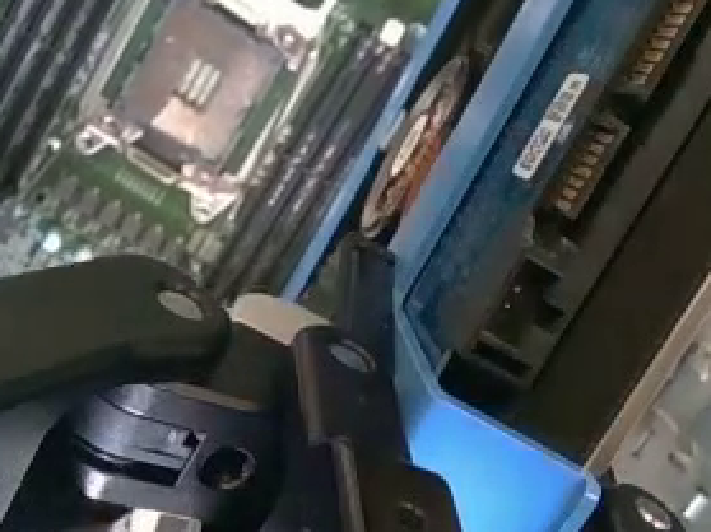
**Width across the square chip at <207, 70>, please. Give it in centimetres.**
approx. 5 cm

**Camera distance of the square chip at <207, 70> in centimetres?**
approx. 44 cm

